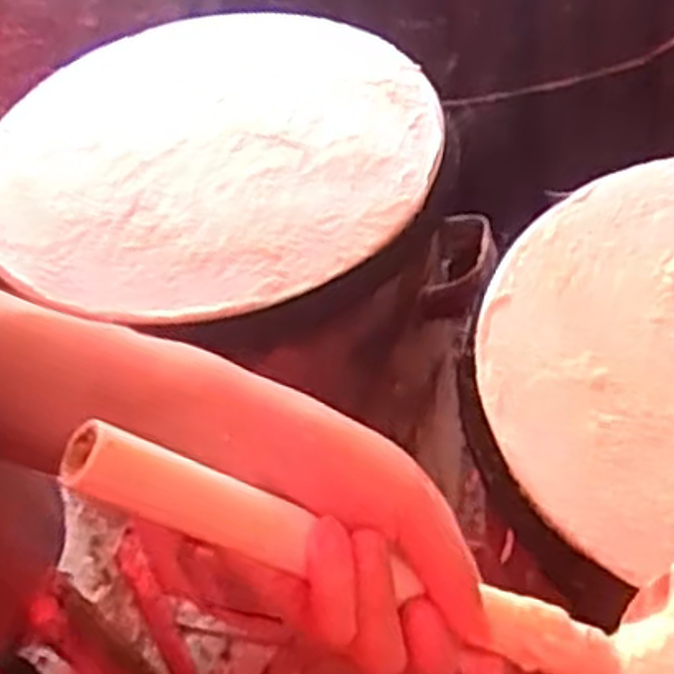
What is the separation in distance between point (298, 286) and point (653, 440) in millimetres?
269

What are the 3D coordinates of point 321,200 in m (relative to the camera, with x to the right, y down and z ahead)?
(-0.011, -0.102, 0.758)

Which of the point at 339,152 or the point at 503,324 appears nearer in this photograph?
the point at 503,324

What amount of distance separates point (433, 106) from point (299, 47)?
145 mm

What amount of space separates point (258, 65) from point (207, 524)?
62.9 centimetres

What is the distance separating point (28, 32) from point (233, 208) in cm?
47.0

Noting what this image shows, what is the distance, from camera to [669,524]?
54.1 cm

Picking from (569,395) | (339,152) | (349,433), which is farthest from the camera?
(339,152)

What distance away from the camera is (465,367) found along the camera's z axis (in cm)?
63.6

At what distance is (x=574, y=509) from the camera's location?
557 millimetres

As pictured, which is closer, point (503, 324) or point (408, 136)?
point (503, 324)

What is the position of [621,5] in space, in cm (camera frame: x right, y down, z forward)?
(36.7, -42.7, 127.0)

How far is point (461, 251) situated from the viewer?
88.1 centimetres

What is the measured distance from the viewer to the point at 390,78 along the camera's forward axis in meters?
0.840

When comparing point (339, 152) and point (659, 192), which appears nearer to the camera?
point (659, 192)

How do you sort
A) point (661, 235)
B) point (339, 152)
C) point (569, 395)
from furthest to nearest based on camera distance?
point (339, 152), point (661, 235), point (569, 395)

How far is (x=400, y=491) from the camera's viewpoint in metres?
0.342

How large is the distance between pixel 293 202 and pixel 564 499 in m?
0.316

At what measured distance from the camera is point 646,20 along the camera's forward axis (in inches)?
49.73

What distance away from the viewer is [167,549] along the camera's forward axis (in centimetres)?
109.7

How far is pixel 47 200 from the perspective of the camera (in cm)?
79.8

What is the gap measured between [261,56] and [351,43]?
0.078 m

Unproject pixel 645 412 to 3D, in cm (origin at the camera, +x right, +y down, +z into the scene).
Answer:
(18.1, 4.4, 58.6)
